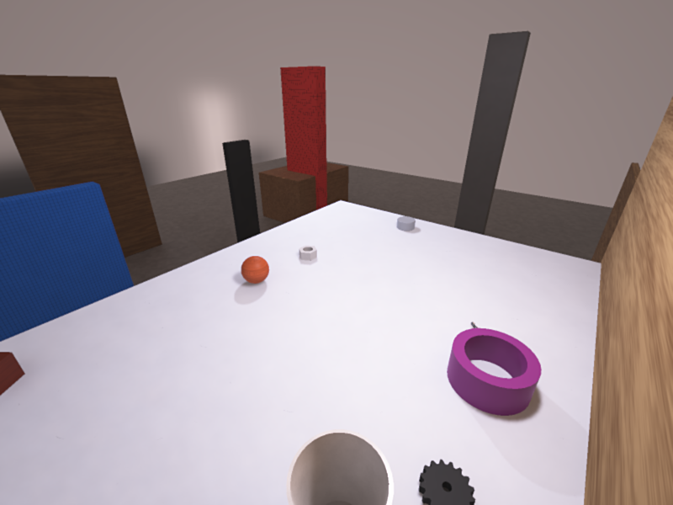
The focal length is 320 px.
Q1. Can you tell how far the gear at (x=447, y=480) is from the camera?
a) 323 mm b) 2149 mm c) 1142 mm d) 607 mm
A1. a

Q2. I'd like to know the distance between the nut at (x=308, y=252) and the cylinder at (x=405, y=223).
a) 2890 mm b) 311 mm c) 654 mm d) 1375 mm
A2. b

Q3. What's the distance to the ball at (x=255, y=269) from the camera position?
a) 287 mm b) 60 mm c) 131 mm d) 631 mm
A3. d

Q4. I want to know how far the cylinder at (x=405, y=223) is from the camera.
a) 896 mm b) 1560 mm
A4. a

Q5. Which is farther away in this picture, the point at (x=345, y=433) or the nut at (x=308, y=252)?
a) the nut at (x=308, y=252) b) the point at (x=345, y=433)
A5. a

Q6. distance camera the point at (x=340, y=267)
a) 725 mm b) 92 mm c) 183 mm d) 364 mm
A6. a

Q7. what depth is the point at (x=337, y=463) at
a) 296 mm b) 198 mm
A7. a

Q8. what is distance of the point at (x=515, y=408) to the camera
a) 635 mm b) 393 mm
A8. b

